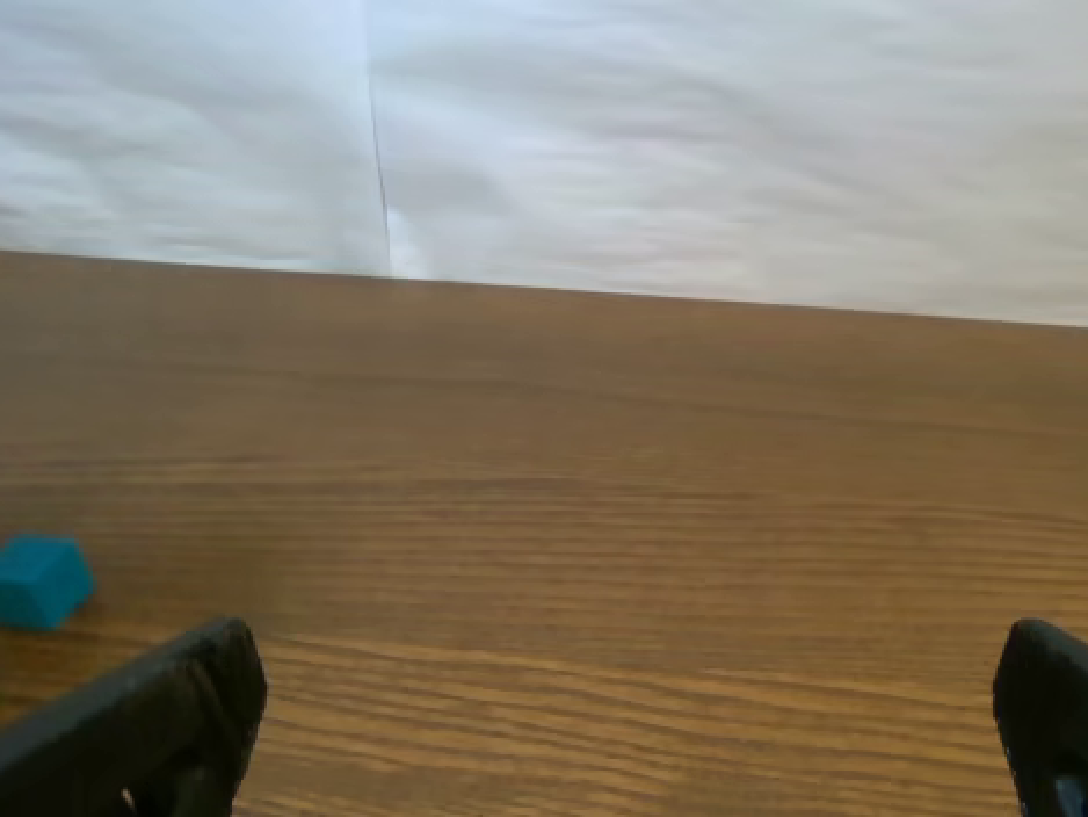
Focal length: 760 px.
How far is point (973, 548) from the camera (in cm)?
38.3
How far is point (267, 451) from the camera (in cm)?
42.6
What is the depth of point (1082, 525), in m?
0.403
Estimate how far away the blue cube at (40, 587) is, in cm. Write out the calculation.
Physical size: about 3.8 cm
Edges: (7, 544), (63, 618)
Size in pixels = sqrt((63 - 7)^2 + (618 - 544)^2) = 93 px
Depth = focal length * physical size / size in pixels = 760 * 3.8 / 93 = 31.1 cm
